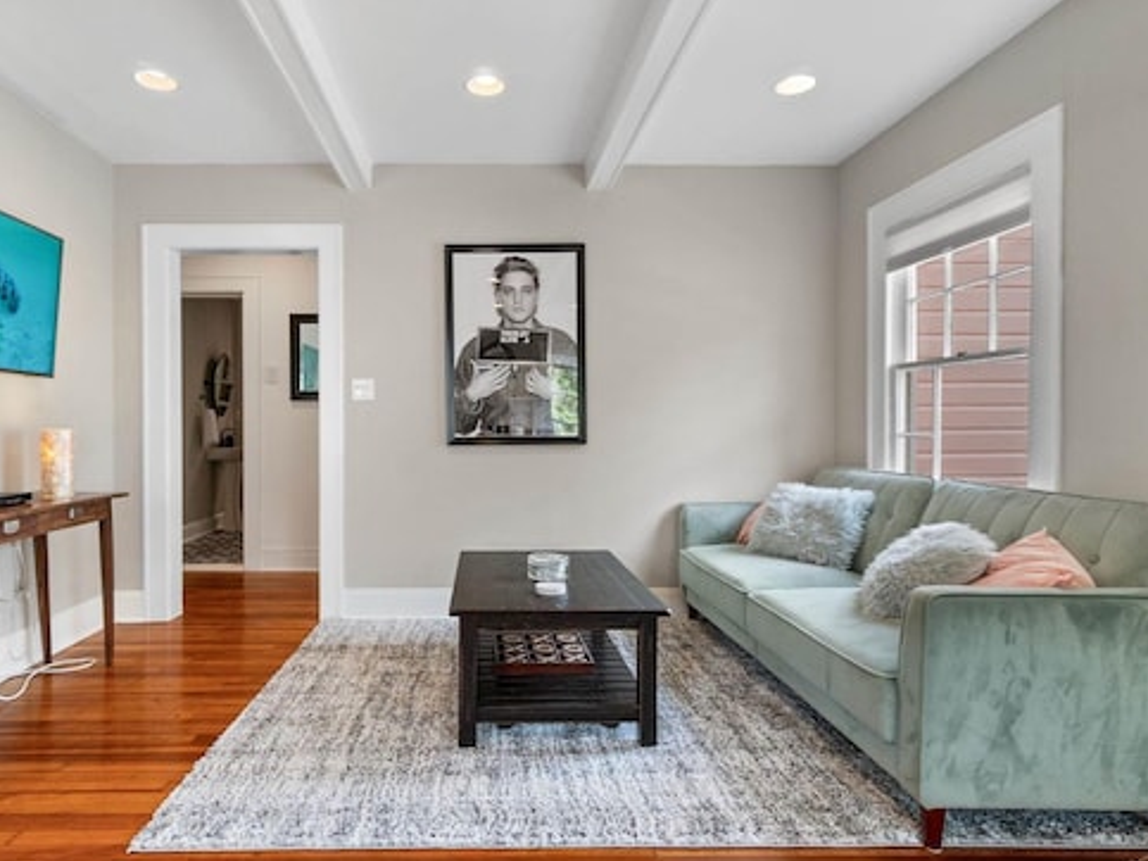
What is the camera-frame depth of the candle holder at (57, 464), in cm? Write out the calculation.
Edge pixels: (56, 428), (55, 500)
Physical size across the line of sight ~ 31.1 cm
Size in the image = sqrt((56 - 55)**2 + (500 - 428)**2) = 72 px
Focal length ~ 690 px
Distance from the camera = focal length * physical size / size in the image = 690 * 31.1 / 72 = 298.0 cm
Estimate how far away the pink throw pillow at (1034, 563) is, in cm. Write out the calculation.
Edge pixels: (973, 582), (1095, 583)
Physical size across the line of sight ~ 35.8 cm
Size in the image = sqrt((1095 - 973)**2 + (583 - 582)**2) = 122 px
Distance from the camera = focal length * physical size / size in the image = 690 * 35.8 / 122 = 202.5 cm
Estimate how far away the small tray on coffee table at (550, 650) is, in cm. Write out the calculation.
Edge pixels: (494, 654), (592, 652)
Physical size across the line of sight ~ 36.4 cm
Size in the image = sqrt((592 - 494)**2 + (654 - 652)**2) = 98 px
Distance from the camera = focal length * physical size / size in the image = 690 * 36.4 / 98 = 256.3 cm
